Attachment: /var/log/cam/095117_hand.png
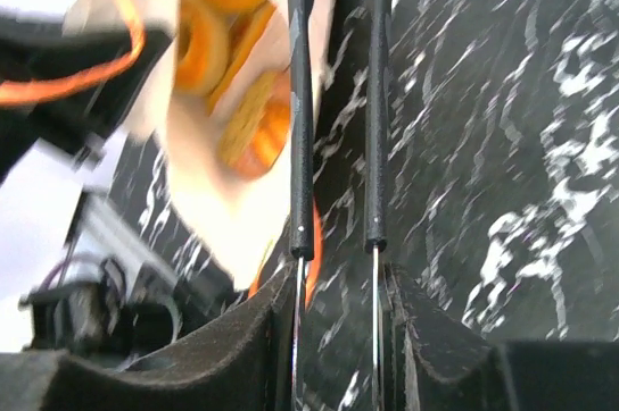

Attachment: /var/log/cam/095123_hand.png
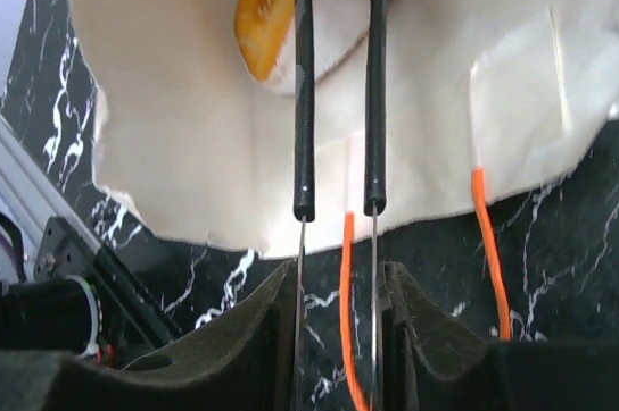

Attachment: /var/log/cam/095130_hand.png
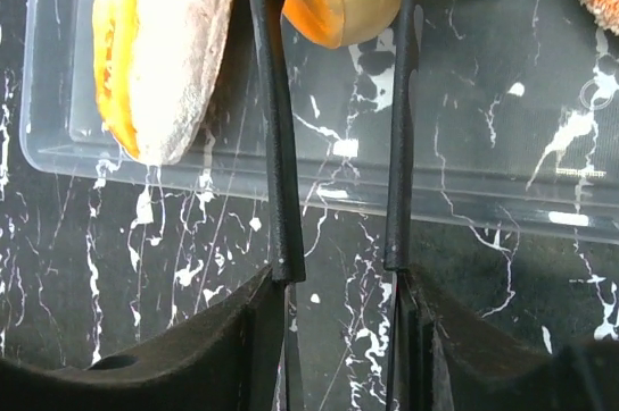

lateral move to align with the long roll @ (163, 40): left: 2.8 inches
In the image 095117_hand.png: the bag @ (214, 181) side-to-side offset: left: 4.5 inches
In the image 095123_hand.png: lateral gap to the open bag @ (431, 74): right: 1.6 inches
